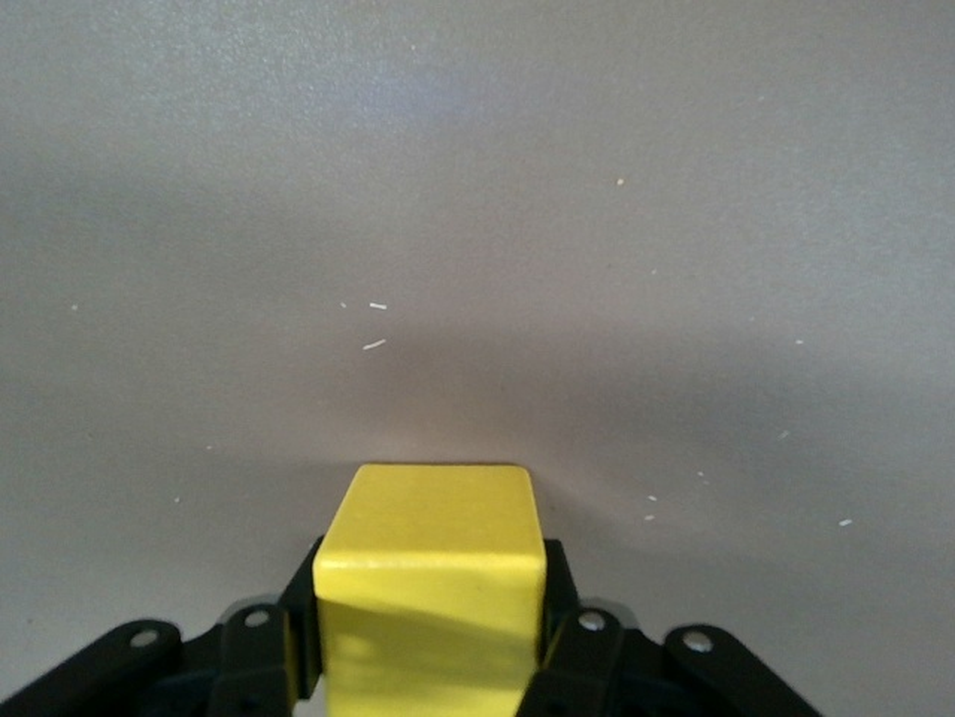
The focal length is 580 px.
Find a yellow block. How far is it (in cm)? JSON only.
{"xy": [433, 563], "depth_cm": 12.2}
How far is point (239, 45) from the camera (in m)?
0.144
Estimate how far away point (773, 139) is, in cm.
14.8
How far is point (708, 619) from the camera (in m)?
0.180
